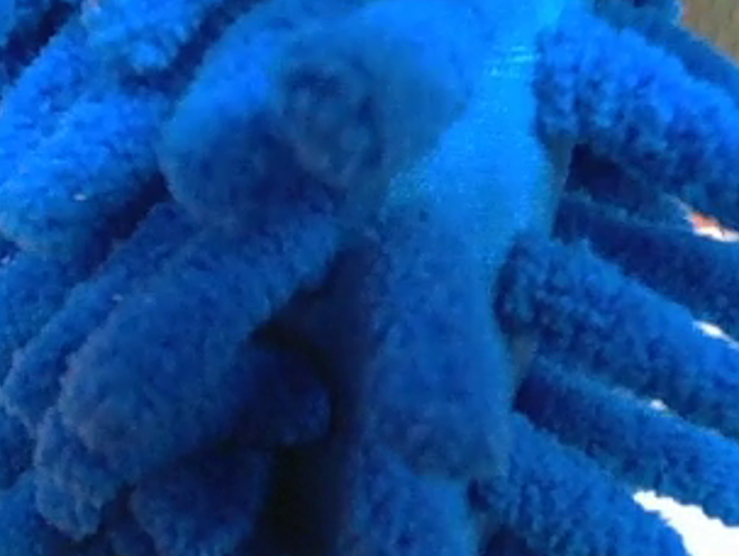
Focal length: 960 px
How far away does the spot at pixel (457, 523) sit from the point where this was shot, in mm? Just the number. 67
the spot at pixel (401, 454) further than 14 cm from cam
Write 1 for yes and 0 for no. 0
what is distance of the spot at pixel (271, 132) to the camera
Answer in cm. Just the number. 6.5
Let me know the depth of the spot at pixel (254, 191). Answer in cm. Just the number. 6.6
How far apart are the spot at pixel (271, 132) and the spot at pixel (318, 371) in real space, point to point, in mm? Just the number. 18
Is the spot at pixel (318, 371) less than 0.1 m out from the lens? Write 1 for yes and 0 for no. 1
